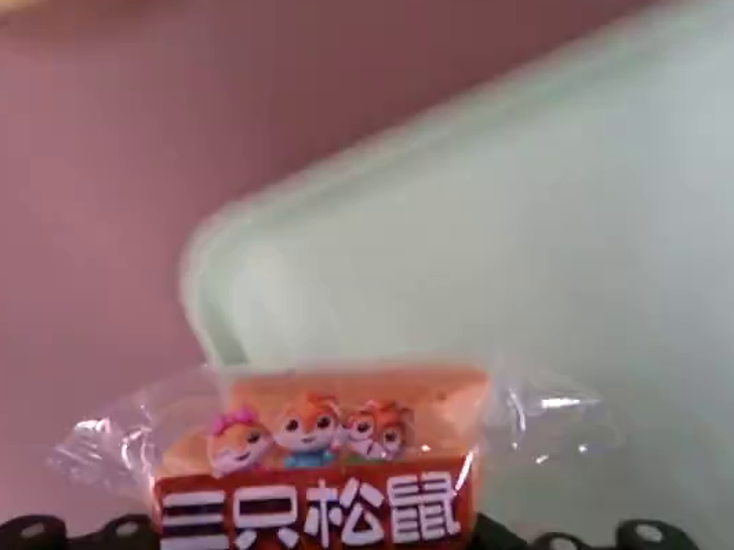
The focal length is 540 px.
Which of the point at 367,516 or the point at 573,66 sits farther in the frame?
the point at 573,66

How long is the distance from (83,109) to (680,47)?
0.221 m

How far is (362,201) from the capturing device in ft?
0.673

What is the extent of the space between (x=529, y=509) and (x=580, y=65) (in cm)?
17.5

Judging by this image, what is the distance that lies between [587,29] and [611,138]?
0.123 ft

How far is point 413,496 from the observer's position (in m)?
0.099

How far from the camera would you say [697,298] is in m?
0.195

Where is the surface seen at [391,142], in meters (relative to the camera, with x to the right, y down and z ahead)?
(0.009, -0.049, 0.200)

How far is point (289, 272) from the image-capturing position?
0.705ft

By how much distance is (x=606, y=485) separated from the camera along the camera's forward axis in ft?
0.704

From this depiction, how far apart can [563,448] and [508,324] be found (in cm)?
5.6

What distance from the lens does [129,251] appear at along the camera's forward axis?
8.87 inches

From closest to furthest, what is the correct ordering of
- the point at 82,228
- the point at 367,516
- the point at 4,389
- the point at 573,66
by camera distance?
1. the point at 367,516
2. the point at 573,66
3. the point at 82,228
4. the point at 4,389

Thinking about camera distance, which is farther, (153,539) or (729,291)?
(729,291)

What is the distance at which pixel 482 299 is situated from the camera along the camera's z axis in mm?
206

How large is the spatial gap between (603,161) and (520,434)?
107 millimetres

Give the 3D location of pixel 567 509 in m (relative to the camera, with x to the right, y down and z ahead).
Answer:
(0.084, 0.098, 0.219)

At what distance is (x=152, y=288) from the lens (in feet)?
0.744

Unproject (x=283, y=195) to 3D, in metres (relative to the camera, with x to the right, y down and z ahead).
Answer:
(-0.032, -0.031, 0.208)

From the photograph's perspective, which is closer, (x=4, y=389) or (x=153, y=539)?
(x=153, y=539)

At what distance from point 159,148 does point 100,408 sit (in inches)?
4.83

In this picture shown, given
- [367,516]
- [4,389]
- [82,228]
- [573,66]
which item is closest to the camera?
[367,516]

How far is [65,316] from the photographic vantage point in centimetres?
23.6
